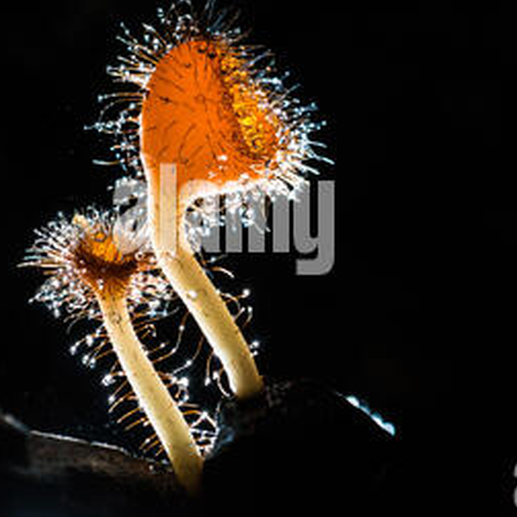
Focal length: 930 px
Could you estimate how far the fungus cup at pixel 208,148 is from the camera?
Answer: Depth: 67 mm.
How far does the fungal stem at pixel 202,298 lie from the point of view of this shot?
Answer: That's 69 mm.
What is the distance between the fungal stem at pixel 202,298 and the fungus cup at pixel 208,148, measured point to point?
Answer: roughly 11 mm
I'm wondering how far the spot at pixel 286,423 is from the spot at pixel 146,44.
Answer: It's about 31 mm.
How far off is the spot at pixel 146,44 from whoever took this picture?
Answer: Maybe 74 mm.
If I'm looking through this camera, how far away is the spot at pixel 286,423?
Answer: Approximately 67 mm.
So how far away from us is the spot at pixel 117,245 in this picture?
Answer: The depth is 72 mm.
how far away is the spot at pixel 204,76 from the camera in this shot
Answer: I'd estimate 68 mm.
